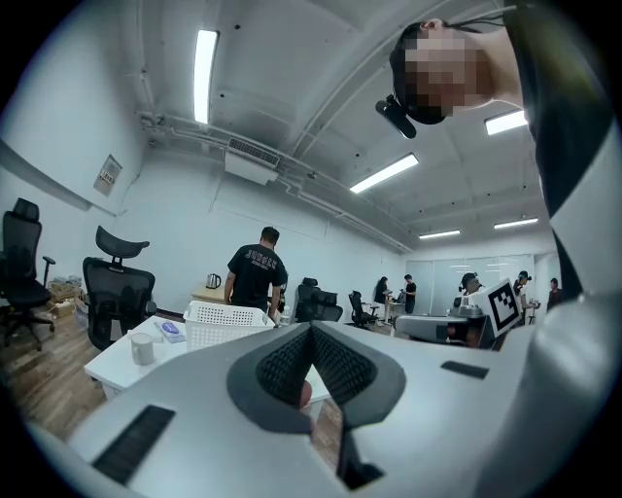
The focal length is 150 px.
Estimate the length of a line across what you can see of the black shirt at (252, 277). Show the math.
Actual span ≈ 44.1 cm
Endpoints: (229, 262), (268, 288)
Apparent span = √((268 − 229)² + (288 − 262)²) = 47 px
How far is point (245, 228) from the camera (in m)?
2.806
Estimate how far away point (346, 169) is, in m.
3.131
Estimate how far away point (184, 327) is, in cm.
64.9
